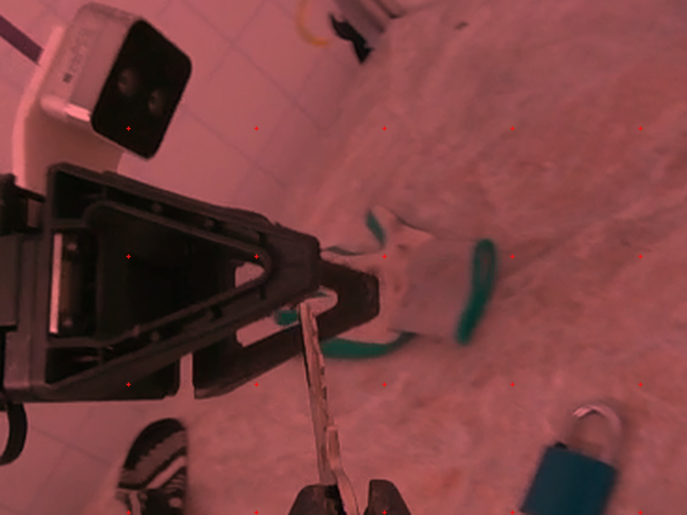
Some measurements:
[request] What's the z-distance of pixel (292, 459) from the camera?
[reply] 508 millimeters
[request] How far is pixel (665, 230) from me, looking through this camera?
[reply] 387 millimeters
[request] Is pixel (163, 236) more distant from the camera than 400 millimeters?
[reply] no
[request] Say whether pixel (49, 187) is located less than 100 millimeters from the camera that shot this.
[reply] no
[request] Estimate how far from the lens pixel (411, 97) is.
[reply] 688 millimeters
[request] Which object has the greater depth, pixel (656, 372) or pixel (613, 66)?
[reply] pixel (613, 66)
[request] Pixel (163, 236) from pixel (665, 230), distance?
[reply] 271 millimeters
